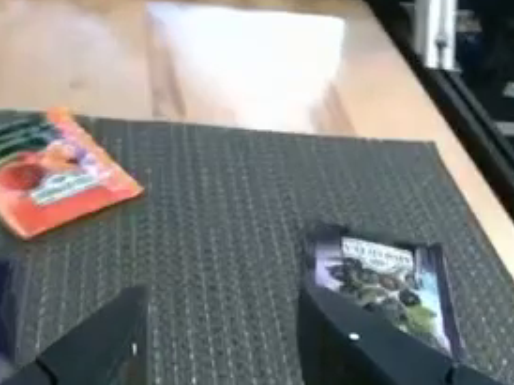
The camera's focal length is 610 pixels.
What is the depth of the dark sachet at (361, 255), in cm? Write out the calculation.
True size ≈ 6.6 cm
Endpoints: (314, 229), (448, 303)
Apparent size = √((448 − 314)² + (303 − 229)²) = 153 px
Depth = focal length × true size ÷ apparent size = 610 × 6.6 ÷ 153 = 26.3 cm
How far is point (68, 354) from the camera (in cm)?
7.8
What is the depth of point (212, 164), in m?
0.317
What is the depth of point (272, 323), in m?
0.244
